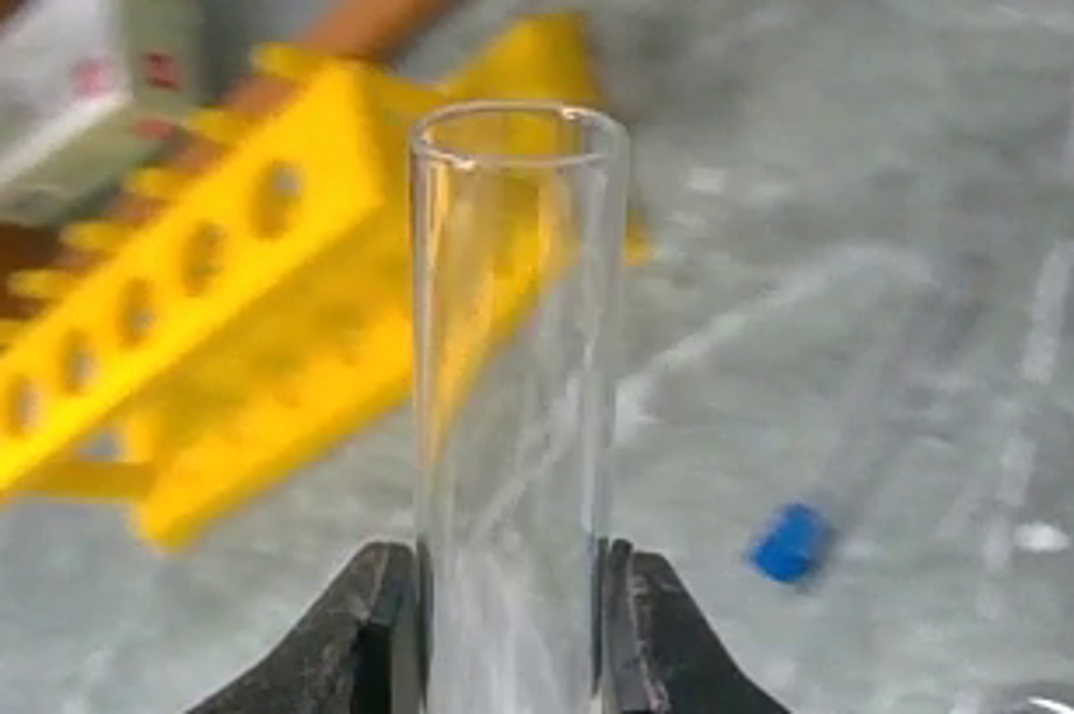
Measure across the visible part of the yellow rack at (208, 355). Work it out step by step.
Actual size: about 9.9 cm
Opposite edges: (148, 168), (377, 415)
Size in pixels = sqrt((377 - 148)^2 + (415 - 168)^2) = 337 px
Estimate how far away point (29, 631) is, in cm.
61.1
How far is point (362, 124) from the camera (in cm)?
35.1
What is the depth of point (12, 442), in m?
0.446
